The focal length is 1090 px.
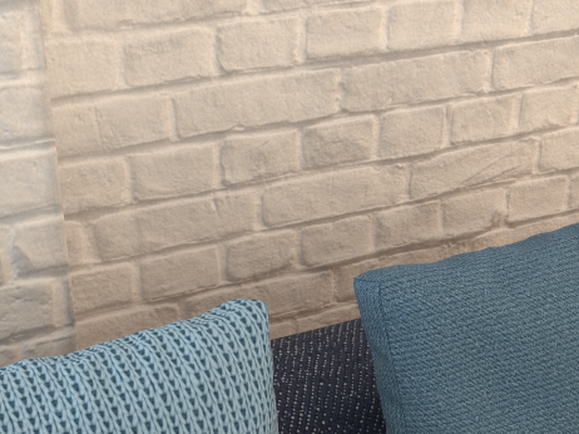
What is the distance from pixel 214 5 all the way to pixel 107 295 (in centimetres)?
40

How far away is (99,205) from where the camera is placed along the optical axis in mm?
1495

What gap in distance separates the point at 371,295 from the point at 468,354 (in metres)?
0.12

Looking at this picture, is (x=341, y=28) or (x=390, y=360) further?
(x=341, y=28)

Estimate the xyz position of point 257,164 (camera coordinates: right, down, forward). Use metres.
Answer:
(-0.05, -0.07, 1.60)

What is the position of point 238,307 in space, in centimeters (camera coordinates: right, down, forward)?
(-5, 9, 107)

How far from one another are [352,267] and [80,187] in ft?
1.54

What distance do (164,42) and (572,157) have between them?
2.49ft

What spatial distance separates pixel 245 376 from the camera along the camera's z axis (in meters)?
1.02

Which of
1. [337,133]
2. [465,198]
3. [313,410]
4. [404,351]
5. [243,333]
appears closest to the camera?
[243,333]

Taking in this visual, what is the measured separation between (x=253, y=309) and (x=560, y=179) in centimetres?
97

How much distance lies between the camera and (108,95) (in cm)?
146

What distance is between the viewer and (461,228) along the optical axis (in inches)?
71.7

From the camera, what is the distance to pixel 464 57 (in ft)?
5.63

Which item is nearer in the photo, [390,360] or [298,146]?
[390,360]

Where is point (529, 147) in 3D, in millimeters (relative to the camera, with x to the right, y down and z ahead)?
(383, -105, 1837)

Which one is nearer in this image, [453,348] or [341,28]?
[453,348]

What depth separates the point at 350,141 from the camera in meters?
1.66

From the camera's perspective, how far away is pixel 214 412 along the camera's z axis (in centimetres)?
99

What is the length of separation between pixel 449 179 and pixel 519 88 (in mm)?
171

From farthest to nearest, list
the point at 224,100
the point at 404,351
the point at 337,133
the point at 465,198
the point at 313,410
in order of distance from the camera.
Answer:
the point at 465,198 > the point at 337,133 > the point at 224,100 > the point at 313,410 > the point at 404,351

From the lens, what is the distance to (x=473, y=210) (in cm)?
182

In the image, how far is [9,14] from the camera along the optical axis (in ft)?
3.91
